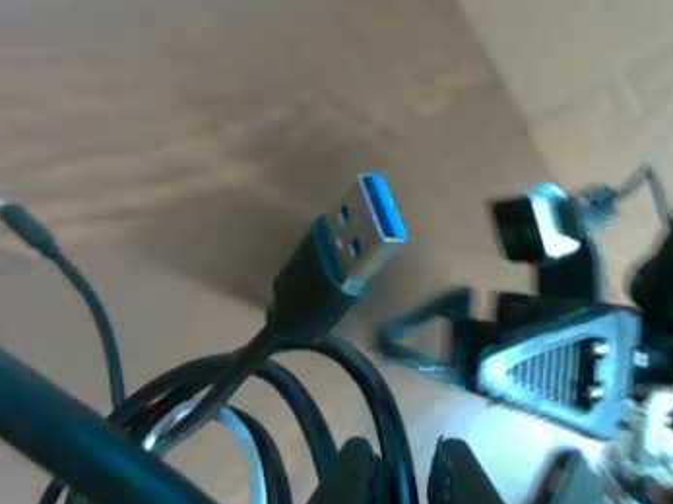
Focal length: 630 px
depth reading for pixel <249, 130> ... 51.8 cm
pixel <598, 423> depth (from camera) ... 28.5 cm
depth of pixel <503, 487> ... 55.7 cm
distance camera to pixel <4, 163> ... 37.5 cm
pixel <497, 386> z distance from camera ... 27.5 cm
